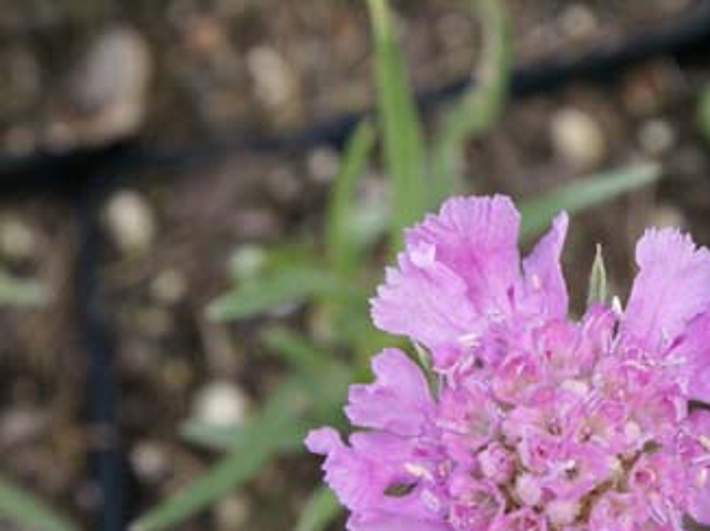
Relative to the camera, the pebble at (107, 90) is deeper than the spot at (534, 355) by 4in.
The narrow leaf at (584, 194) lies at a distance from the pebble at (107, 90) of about 4in.
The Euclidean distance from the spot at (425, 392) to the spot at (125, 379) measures 4in.
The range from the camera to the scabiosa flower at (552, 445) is 7in.
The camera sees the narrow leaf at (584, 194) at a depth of 8in.
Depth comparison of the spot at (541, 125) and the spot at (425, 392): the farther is the spot at (541, 125).
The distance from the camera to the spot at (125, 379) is 11in.
